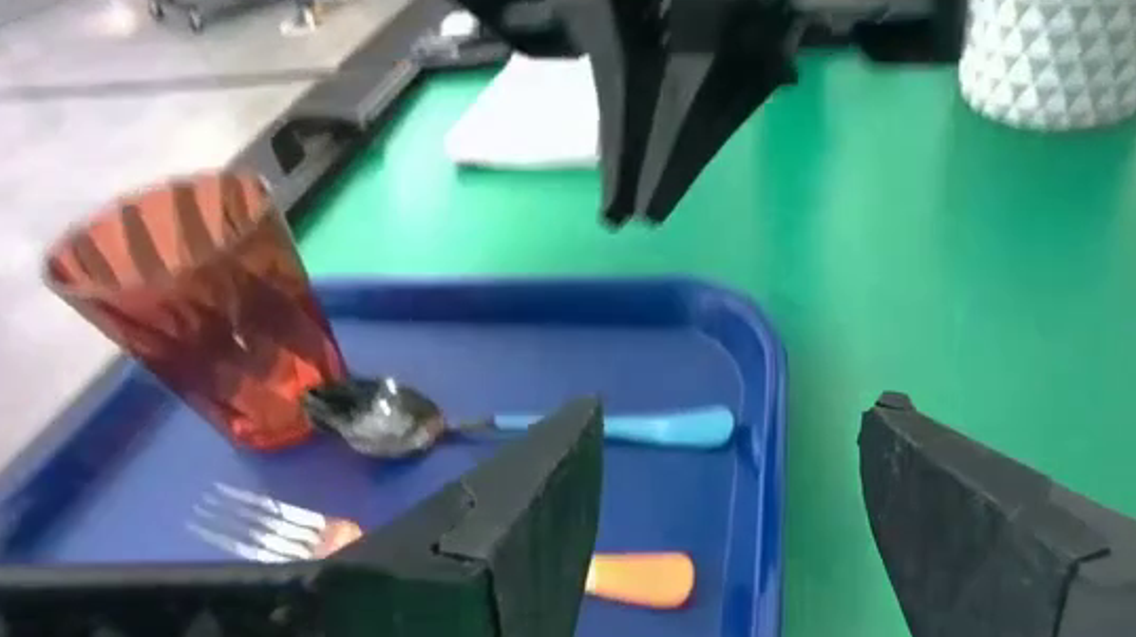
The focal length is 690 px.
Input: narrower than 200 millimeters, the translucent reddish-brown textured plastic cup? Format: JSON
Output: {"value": true}
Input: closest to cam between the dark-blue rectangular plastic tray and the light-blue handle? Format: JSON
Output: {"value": "light-blue handle"}
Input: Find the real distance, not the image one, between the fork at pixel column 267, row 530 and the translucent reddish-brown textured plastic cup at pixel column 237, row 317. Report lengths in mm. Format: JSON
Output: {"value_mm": 103}
